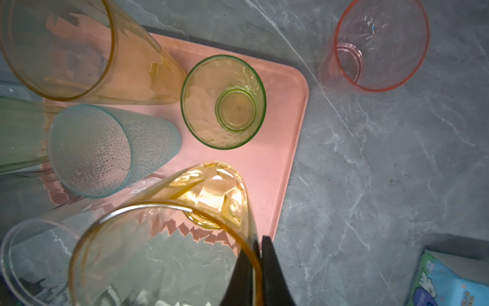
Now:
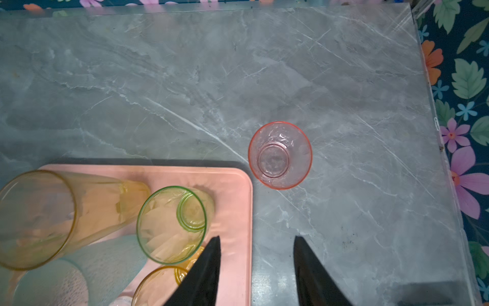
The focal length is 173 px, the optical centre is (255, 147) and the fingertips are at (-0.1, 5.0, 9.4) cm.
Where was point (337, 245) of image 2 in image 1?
[383, 182]
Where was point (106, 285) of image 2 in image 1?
[147, 152]
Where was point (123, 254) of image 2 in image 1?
[160, 130]
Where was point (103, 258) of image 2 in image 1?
[142, 125]
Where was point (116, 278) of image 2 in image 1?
[155, 150]
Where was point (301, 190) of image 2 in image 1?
[362, 114]
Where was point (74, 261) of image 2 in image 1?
[113, 114]
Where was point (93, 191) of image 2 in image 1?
[131, 35]
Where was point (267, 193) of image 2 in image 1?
[321, 109]
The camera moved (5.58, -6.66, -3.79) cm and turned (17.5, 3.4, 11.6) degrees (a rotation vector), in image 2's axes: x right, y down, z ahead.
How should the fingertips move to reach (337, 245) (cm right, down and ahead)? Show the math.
Match in image 1: (383, 182)
Lens distortion: small
Without the rotation = (383, 182) rotated by (-17.5, -3.4, -11.6) degrees = (388, 211)
Shift in x = 388 - 337 = 51 px
Pixels from centre = 388 - 255 = 133 px
Depth = (focal length · move right - pixels from centre · move ahead) / shift = (173 · 5.58 - 133 · (-3.79)) / 51 = (965.34 - (-504.07)) / 51 = 1469.41 / 51 = 28.8 cm
Right of the camera ≈ 13.6 cm
Down from the camera ≈ 15.4 cm
From the fingertips = (right, down, depth) - fingertips = (13.6, 15.4, 28.8) - (-0.1, 5.0, 9.4) = (13.7, 10.4, 19.4) cm
Between the fingers? no
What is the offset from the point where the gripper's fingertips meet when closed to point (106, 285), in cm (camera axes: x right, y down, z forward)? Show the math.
Match in image 1: (147, 152)
Lens distortion: small, but non-square pixels can throw off triangulation
Depth by eye ≈ 19.0 cm
Right of the camera ≈ -16.5 cm
Down from the camera ≈ 14.3 cm
From the fingertips = (right, down, depth) - fingertips = (-16.5, 14.3, 19.0) - (-0.1, 5.0, 9.4) = (-16.4, 9.3, 9.6) cm
Between the fingers? no
